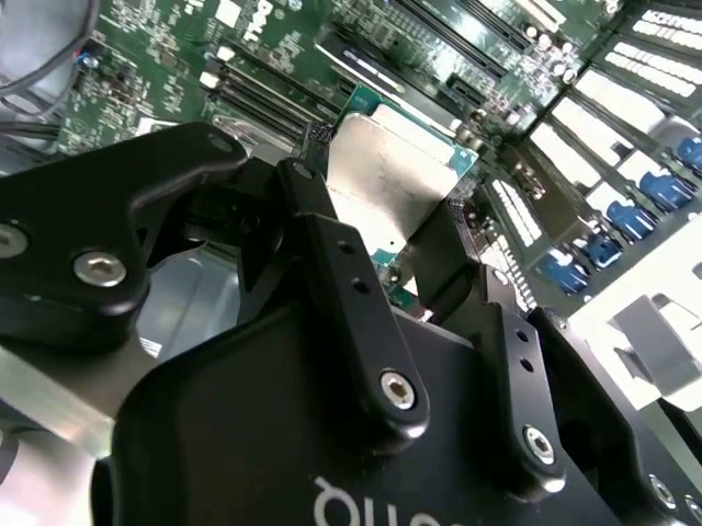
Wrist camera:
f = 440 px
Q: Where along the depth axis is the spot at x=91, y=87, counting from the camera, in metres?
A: About 0.30 metres
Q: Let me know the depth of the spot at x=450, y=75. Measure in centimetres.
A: About 29 centimetres
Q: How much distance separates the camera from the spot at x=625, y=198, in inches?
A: About 8 inches
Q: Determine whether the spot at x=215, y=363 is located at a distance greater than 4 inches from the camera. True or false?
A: False
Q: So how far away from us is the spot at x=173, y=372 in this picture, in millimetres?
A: About 62 millimetres
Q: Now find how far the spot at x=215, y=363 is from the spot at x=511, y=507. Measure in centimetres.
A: About 5 centimetres
